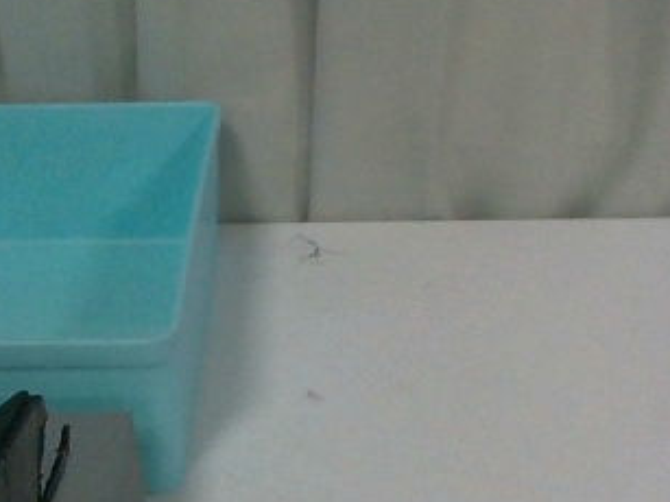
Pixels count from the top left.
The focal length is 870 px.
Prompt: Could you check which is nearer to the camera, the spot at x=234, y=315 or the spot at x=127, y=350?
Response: Pretty sure it's the spot at x=127, y=350.

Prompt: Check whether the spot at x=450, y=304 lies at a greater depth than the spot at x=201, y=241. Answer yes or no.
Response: Yes

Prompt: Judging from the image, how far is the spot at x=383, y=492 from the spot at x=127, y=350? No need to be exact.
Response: Somewhere around 15 centimeters.

